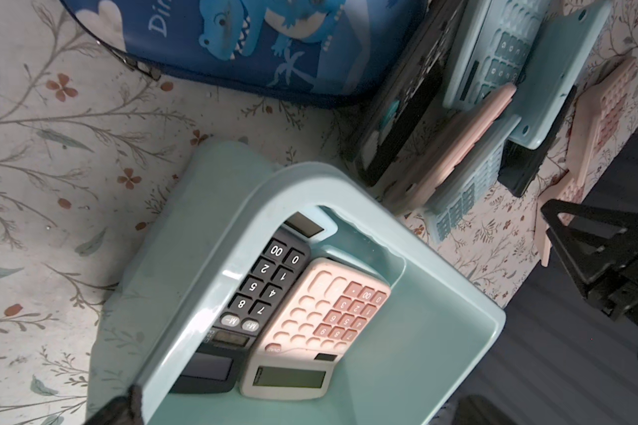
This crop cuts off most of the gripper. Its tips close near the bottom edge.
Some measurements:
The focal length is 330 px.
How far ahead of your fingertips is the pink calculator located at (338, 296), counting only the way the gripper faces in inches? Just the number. 7.5
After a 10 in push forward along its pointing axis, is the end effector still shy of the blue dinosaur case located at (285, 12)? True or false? false
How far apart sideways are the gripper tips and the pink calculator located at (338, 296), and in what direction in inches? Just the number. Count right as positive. 1.7
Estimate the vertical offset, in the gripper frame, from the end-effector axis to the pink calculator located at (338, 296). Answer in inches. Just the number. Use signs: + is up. -4.5
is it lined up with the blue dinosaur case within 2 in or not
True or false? false
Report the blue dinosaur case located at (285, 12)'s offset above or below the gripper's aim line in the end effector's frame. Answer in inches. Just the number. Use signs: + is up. 4.1
